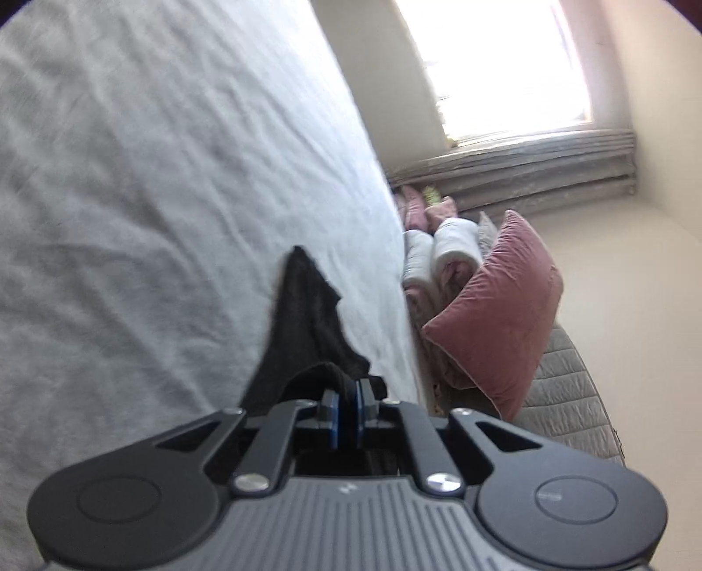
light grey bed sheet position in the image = (154, 197)
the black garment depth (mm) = 284
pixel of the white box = Not in the image.
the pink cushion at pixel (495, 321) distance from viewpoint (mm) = 850
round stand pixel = Round stand not found.
